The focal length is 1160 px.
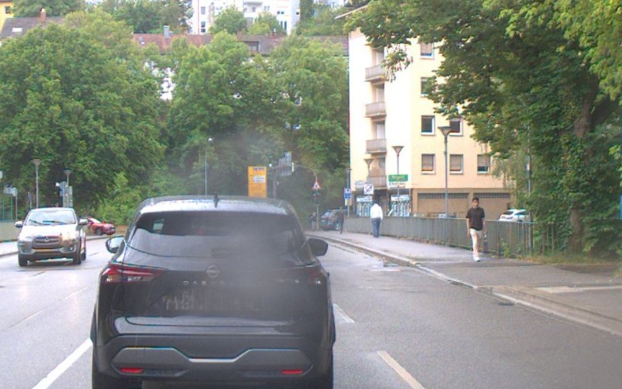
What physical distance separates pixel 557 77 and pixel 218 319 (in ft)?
80.8

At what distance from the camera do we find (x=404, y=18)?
109 feet

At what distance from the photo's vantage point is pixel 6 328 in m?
15.4

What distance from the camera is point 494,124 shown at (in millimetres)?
38928

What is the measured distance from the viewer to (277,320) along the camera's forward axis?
796 cm

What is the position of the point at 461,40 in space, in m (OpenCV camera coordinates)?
(4.15, -4.05, 32.32)

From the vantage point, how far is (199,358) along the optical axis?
7859 mm

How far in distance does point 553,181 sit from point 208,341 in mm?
25226

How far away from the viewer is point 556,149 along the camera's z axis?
104 ft

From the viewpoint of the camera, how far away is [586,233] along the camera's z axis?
102 ft

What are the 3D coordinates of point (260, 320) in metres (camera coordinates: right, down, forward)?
(-0.35, 0.82, 7.95)

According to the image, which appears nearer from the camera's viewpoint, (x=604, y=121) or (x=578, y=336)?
(x=578, y=336)

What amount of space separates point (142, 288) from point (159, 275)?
146 millimetres

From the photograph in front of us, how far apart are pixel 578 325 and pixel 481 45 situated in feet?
68.1

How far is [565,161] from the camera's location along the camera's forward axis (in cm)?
3152

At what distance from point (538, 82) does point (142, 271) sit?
25.9 metres

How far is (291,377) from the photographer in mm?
7925

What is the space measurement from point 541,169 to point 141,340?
26102mm

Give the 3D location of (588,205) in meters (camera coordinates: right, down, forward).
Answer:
(7.33, 0.28, 31.05)
